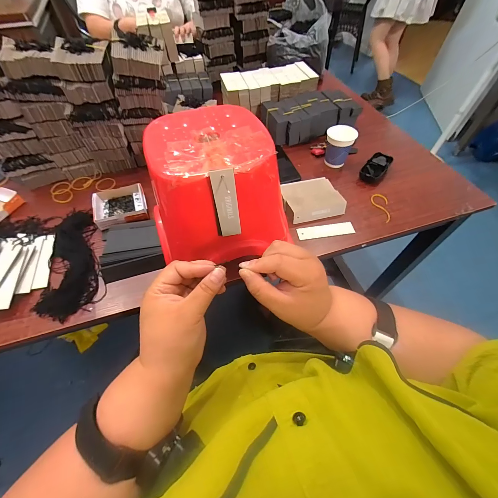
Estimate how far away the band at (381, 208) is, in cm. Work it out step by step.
Edges: (371, 195), (390, 220)
Actual size: about 7.5 cm
Size in pixels = sqrt((390 - 371)^2 + (220 - 195)^2) = 31 px
Focal length: about 250 px
Depth = focal length * actual size / size in pixels = 250 * 7.5 / 31 = 60.5 cm
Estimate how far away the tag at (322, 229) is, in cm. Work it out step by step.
Edges: (297, 234), (353, 227)
Actual size: about 12.8 cm
Size in pixels = sqrt((353 - 297)^2 + (234 - 227)^2) = 56 px
Depth = focal length * actual size / size in pixels = 250 * 12.8 / 56 = 57.1 cm
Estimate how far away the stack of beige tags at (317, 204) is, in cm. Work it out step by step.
Edges: (285, 210), (345, 199)
Actual size: about 14.5 cm
Size in pixels = sqrt((345 - 285)^2 + (210 - 199)^2) = 61 px
Depth = focal length * actual size / size in pixels = 250 * 14.5 / 61 = 59.4 cm
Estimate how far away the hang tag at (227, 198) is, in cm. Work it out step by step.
Edges: (220, 169), (230, 235)
Actual size: about 10.0 cm
Size in pixels = sqrt((230 - 220)^2 + (235 - 169)^2) = 67 px
Depth = focal length * actual size / size in pixels = 250 * 10.0 / 67 = 37.3 cm
